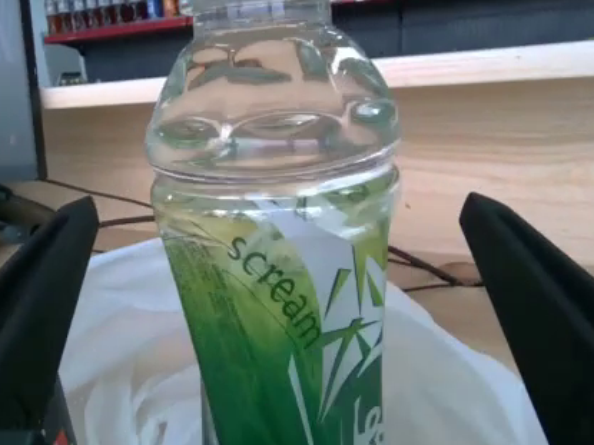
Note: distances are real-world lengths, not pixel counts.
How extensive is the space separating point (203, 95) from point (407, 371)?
0.418ft

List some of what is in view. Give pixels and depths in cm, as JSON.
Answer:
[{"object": "green bottle", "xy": [279, 258], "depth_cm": 11.1}]

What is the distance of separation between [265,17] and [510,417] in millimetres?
134

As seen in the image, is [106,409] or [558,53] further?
[558,53]

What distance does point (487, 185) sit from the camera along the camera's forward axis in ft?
1.395

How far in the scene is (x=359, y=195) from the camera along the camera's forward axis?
4.58 inches

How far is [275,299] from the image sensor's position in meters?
0.115

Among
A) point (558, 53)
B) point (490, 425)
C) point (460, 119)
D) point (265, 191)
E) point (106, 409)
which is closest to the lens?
point (265, 191)

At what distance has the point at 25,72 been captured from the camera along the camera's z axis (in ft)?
1.267

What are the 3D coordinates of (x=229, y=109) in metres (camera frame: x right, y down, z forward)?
(-0.016, -0.026, 0.109)

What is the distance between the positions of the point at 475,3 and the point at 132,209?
1.562m

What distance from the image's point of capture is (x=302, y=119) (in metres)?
0.109

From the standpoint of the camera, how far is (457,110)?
0.410 metres

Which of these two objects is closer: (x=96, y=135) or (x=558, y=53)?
(x=558, y=53)

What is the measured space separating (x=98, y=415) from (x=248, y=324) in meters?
0.149

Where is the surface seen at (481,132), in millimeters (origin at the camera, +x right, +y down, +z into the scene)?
(153, -75, 412)

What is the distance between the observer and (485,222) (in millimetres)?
115

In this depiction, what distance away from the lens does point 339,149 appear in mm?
111
